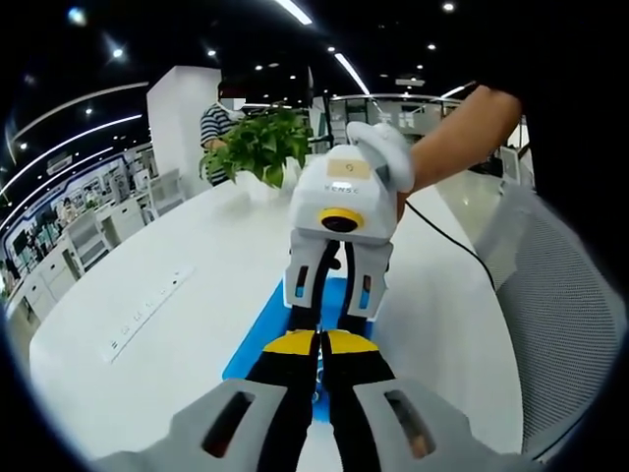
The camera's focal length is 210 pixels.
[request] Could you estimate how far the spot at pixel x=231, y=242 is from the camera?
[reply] The camera is separated from the spot at pixel x=231, y=242 by 48.4 cm.
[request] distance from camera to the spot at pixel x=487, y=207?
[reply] The estimated depth of the spot at pixel x=487, y=207 from the camera is 226.1 cm.
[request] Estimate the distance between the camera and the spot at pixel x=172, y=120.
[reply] The spot at pixel x=172, y=120 sits 214.9 cm from the camera.
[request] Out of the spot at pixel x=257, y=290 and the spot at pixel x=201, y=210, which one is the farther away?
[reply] Seen from the camera, of the spot at pixel x=257, y=290 and the spot at pixel x=201, y=210 the further one is the spot at pixel x=201, y=210.
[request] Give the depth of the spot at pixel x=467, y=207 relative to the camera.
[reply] The spot at pixel x=467, y=207 appears at a camera distance of 232.7 cm.
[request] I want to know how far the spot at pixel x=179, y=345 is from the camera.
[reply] The range from the camera to the spot at pixel x=179, y=345 is 22.3 cm.
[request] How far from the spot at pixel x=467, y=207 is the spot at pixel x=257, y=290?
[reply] Taking depth into account, the spot at pixel x=257, y=290 and the spot at pixel x=467, y=207 are 298.5 cm apart.
